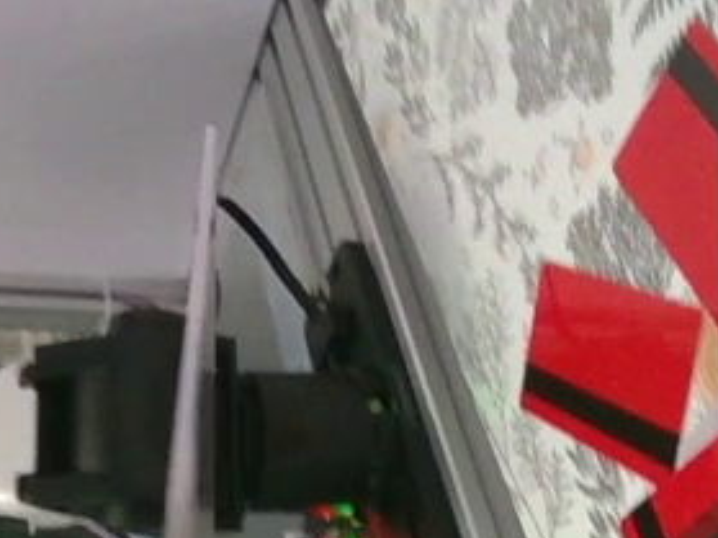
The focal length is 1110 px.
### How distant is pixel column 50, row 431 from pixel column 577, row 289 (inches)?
Around 8.0 inches.

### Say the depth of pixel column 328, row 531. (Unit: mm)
488 millimetres.

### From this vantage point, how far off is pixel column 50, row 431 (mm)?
Looks like 419 millimetres.

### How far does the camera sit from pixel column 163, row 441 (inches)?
15.9 inches, roughly.

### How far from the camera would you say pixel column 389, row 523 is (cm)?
I'd estimate 46.4 centimetres.

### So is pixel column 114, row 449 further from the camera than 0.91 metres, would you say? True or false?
False.

